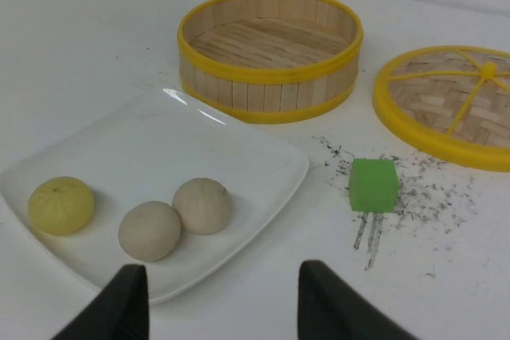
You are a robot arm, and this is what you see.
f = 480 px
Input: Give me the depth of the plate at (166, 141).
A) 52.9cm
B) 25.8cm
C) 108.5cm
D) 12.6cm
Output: A
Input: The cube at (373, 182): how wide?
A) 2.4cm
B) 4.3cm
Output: B
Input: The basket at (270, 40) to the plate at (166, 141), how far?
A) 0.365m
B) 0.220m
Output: B
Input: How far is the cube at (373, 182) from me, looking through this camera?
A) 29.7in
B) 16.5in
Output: B
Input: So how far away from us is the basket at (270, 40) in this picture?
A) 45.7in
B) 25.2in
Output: B
